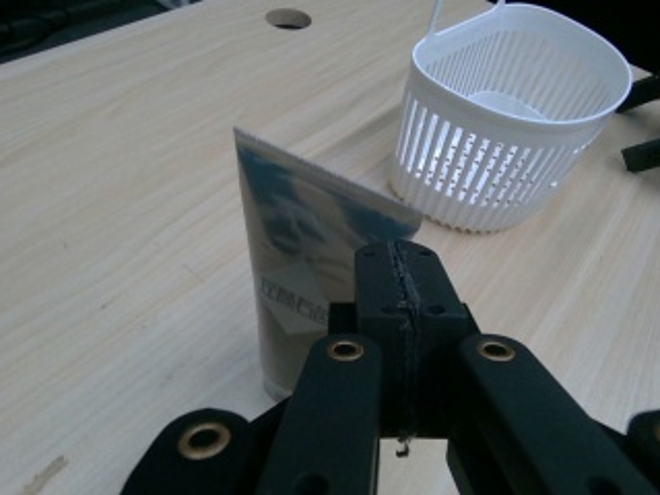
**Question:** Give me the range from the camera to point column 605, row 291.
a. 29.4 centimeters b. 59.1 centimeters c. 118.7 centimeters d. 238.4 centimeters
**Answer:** a.

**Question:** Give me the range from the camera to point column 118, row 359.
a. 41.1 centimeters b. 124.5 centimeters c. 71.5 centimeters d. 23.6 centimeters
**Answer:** d.

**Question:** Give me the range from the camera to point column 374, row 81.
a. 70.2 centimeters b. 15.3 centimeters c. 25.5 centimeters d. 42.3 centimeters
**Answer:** d.

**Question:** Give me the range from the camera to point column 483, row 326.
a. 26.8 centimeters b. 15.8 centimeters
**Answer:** a.

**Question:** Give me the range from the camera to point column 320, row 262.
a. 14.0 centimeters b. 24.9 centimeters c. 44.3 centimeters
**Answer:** a.

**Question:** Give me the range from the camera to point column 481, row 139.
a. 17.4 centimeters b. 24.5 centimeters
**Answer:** b.

